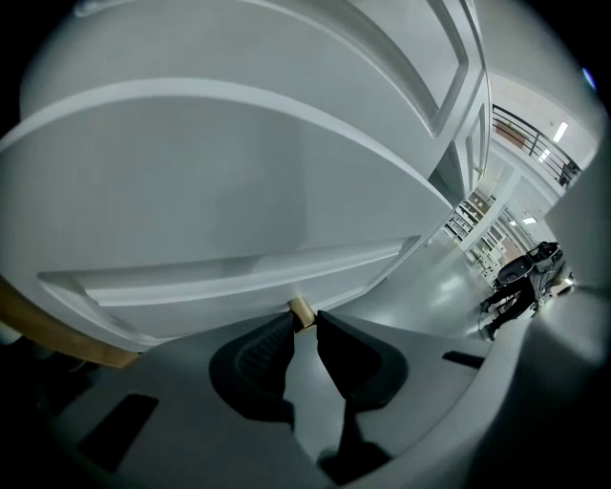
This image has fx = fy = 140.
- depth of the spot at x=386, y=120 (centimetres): 7.9
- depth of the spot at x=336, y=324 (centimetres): 7.9
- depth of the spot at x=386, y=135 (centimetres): 8.9
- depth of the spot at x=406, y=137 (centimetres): 9.5
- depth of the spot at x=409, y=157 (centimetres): 11.5
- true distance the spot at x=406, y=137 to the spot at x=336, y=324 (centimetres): 16.0
